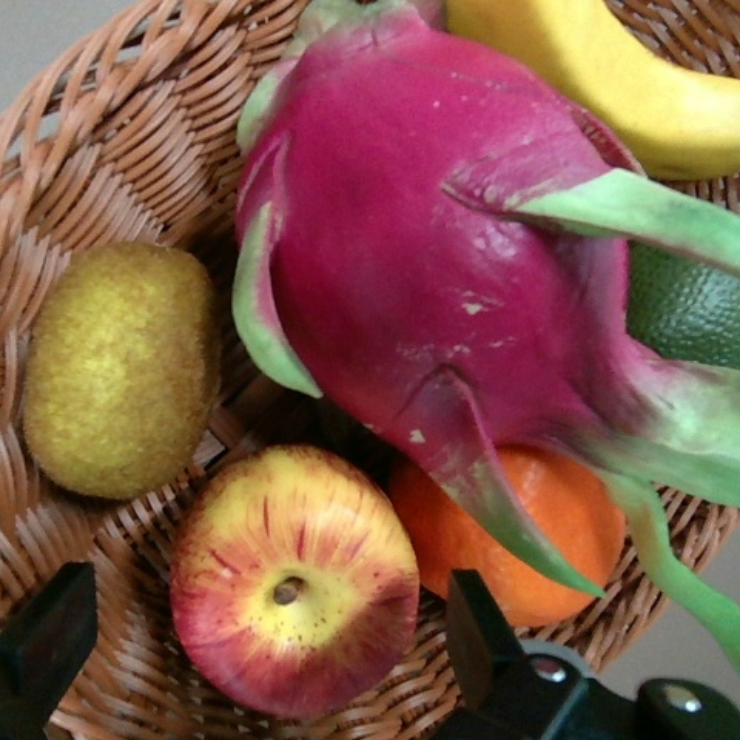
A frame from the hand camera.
(1) Setting something down next to the orange @ (563,512) but not between the apple @ (293,580) and the orange @ (563,512), which side of the orange @ (563,512) should it go, left or right?
[A] left [B] right
Solution: B
(2) To put the orange @ (563,512) at the image centre by sliding the object itself, should it move right or left?
[A] right [B] left
Solution: B
